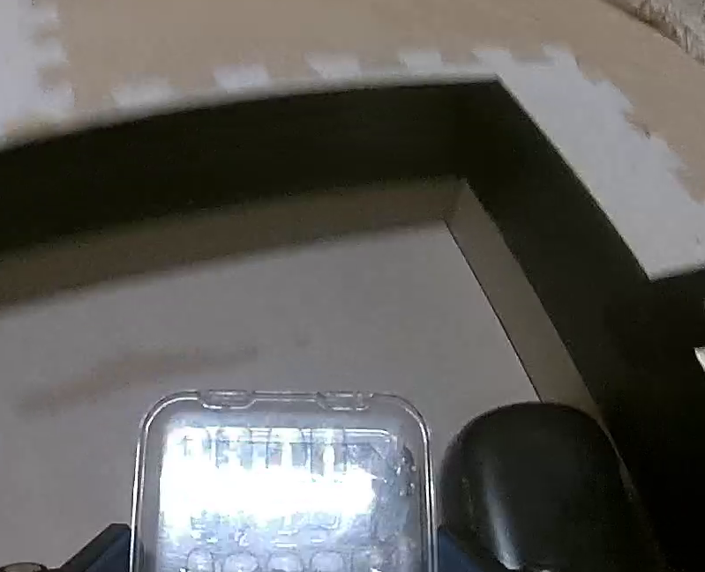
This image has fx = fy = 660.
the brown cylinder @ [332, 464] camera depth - no brown cylinder in view
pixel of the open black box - [180, 145]
